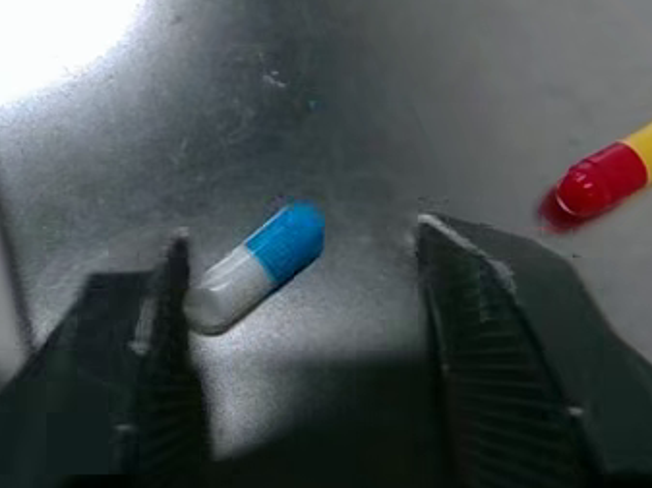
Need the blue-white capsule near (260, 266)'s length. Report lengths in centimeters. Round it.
about 2 cm

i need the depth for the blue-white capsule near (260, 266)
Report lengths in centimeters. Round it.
about 10 cm

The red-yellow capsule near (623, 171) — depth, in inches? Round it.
about 4 in

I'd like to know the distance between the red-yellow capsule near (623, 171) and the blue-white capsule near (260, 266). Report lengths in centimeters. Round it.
about 5 cm

